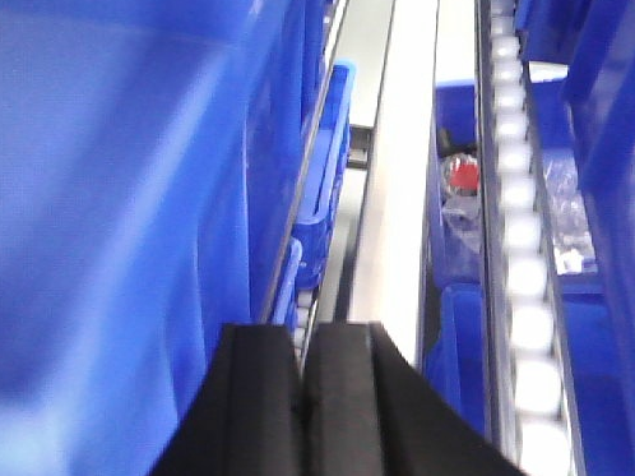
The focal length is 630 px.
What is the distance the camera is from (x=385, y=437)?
9.0 cm

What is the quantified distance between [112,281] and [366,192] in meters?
0.293

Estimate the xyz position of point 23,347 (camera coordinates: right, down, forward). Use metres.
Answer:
(-0.154, 0.057, 0.332)

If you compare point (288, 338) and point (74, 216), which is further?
point (74, 216)

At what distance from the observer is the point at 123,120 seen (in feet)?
1.457

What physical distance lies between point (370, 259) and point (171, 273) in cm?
20.6

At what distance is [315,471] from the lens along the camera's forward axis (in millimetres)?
85

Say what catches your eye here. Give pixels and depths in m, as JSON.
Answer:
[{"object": "bin wall", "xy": [55, 166], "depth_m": 0.404}]

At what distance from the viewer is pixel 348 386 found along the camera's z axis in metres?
0.099

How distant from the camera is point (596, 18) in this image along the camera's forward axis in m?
0.430

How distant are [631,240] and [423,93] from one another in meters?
0.185

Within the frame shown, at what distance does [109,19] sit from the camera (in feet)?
1.675

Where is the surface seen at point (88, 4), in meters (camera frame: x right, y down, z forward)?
(-0.188, -0.192, 0.504)

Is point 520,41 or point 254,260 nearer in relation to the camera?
point 254,260

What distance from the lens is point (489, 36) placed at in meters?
0.572

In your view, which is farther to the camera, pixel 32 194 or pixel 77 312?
pixel 32 194

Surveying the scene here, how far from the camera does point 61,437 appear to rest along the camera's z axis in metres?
0.122

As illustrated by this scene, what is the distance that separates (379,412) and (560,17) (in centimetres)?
47.3
